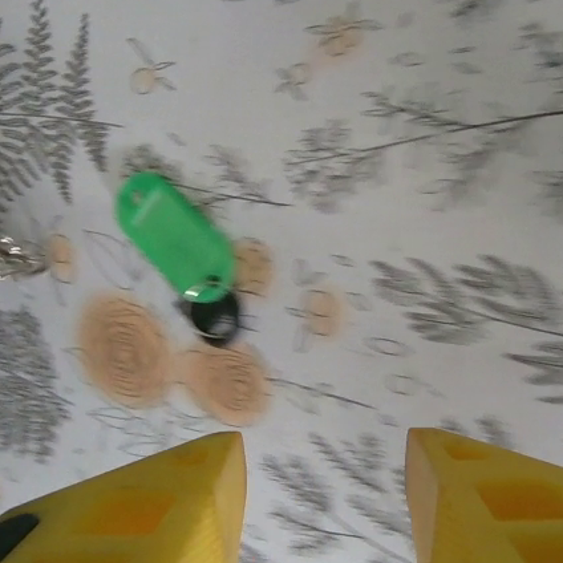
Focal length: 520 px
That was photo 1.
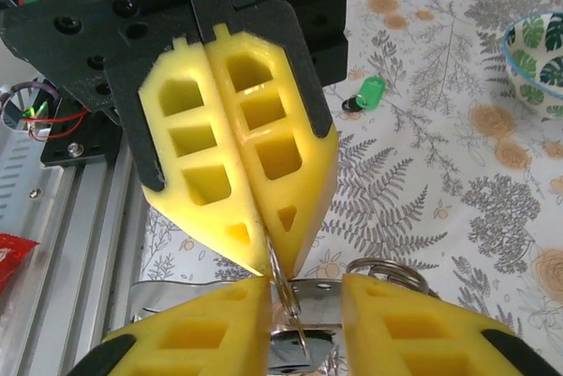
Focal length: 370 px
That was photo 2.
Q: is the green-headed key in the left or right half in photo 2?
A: Right.
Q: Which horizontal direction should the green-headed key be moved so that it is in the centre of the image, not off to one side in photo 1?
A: Right.
